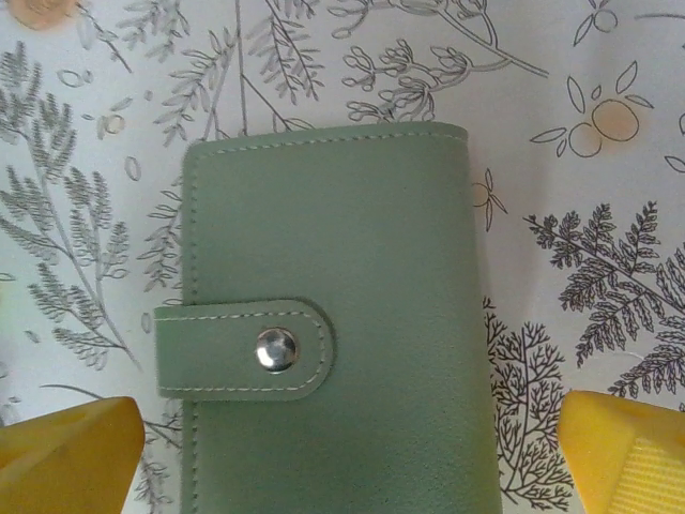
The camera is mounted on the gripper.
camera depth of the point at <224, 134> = 126 mm
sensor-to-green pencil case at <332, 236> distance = 99 mm
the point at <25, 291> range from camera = 126 mm
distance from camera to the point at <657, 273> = 108 mm
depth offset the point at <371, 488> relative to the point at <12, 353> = -33 mm
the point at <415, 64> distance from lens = 123 mm
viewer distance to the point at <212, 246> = 104 mm
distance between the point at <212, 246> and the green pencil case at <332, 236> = 31 mm
